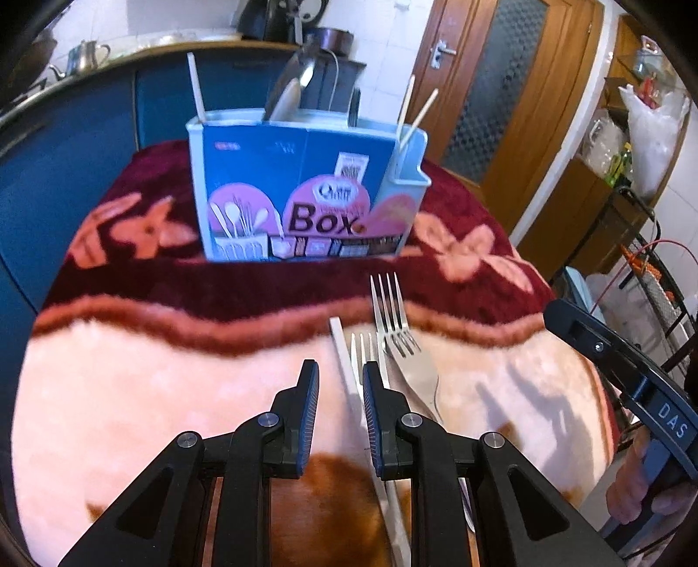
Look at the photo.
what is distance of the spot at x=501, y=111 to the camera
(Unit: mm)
Somewhere near 943 mm.
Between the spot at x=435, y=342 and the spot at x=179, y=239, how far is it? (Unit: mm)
Around 247 mm.
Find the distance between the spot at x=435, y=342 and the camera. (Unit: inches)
Close to 7.6 in.
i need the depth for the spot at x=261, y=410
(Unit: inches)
I'd say 5.4 in.
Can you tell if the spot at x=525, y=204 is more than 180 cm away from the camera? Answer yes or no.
No.
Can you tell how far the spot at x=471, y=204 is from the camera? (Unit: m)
Its depth is about 0.373 m.
